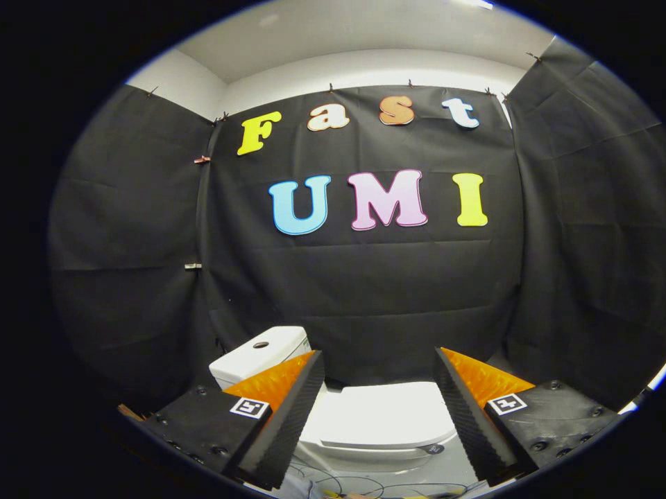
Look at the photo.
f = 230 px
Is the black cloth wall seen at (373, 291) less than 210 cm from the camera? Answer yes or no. yes
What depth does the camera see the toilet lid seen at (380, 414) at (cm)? approximately 47.1 cm
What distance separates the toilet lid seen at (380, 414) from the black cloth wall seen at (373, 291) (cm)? approximately 61.9 cm
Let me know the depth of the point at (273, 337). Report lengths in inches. approximately 24.2 in
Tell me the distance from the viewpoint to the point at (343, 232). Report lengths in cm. approximately 104.5 cm
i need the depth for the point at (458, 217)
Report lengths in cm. approximately 94.2 cm
